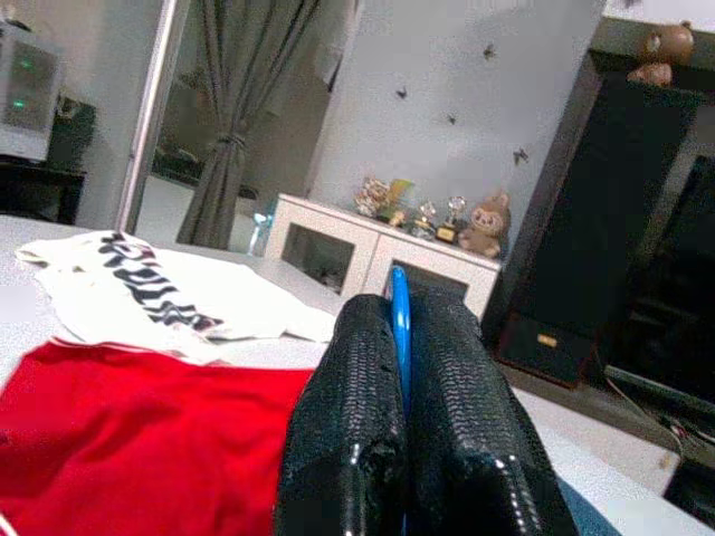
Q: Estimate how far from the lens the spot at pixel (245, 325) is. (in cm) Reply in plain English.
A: The estimated depth of the spot at pixel (245, 325) from the camera is 70 centimeters.
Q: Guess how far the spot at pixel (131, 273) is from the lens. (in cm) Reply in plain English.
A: The estimated depth of the spot at pixel (131, 273) from the camera is 77 centimeters.
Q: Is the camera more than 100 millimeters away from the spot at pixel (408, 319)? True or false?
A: false
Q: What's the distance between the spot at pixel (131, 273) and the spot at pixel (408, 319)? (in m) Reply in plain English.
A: Measured point to point, the spot at pixel (131, 273) and the spot at pixel (408, 319) are 0.79 meters apart.
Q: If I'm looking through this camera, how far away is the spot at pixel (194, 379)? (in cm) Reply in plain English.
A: The spot at pixel (194, 379) sits 48 centimeters from the camera.
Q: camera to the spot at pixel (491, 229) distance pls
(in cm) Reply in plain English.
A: The z-distance from the camera to the spot at pixel (491, 229) is 154 centimeters.
